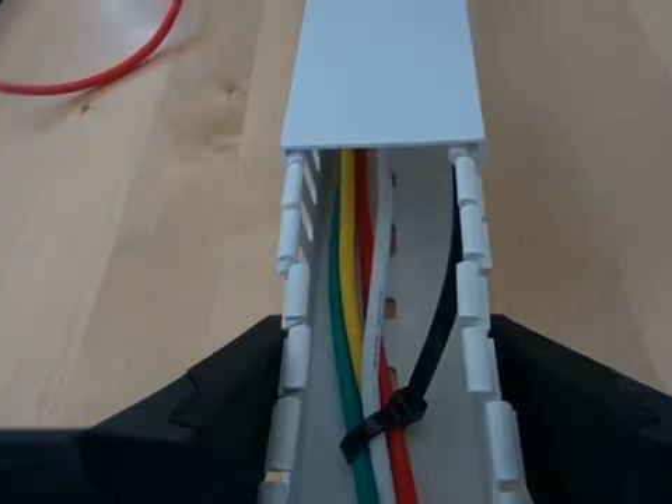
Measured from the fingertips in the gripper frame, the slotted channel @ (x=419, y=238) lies 12 millimetres right, 10 millimetres up and 46 millimetres forward.
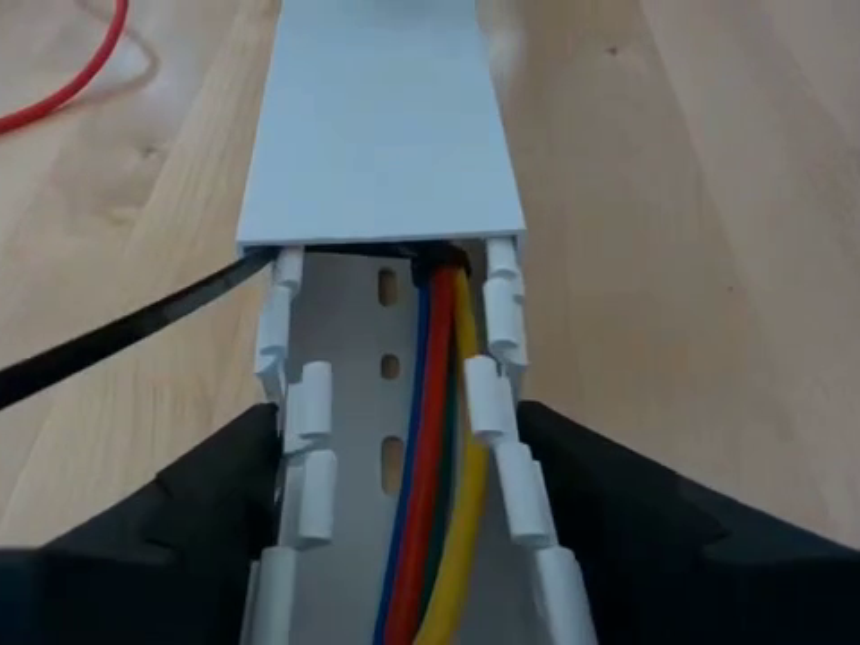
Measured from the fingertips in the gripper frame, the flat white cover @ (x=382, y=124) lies 3 millimetres left, 54 millimetres up and 36 millimetres forward.
